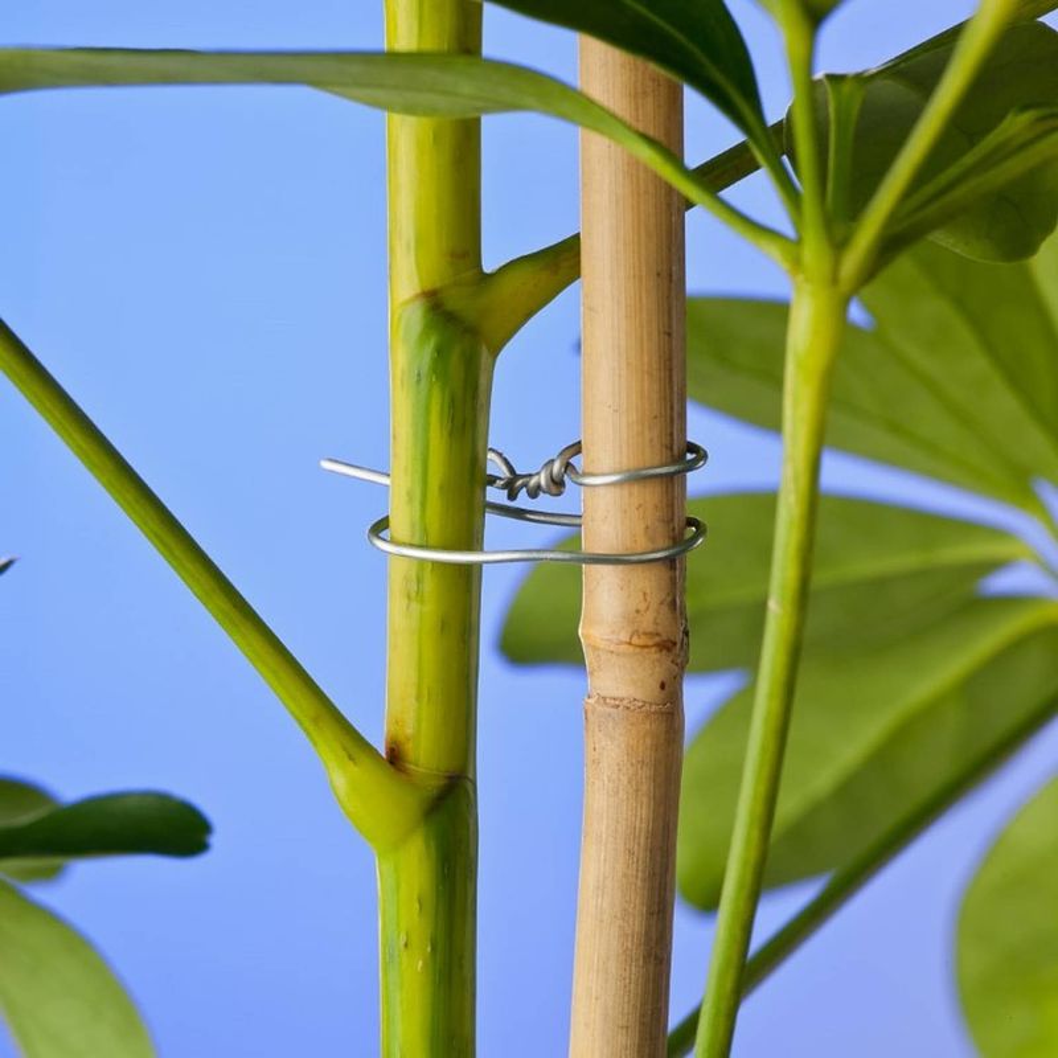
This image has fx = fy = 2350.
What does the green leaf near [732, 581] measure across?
I'd put it at 2.7 cm.
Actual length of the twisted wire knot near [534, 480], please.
1.0 cm.
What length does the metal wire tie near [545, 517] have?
4.3 cm.
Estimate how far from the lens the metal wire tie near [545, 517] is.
That's 27.7 cm.
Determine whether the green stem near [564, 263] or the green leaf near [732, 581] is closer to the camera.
Going with the green stem.
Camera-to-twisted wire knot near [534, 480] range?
I'd estimate 27.9 cm.
